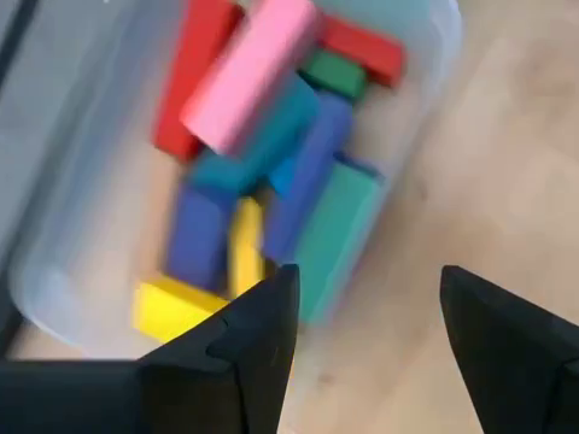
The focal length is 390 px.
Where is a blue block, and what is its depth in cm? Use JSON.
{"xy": [326, 138], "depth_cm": 16.3}
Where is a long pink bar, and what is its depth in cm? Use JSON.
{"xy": [234, 92], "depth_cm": 16.2}
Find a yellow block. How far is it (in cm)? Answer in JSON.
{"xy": [245, 236], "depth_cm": 17.6}
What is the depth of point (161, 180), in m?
0.218
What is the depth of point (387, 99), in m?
0.198
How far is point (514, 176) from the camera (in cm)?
18.8
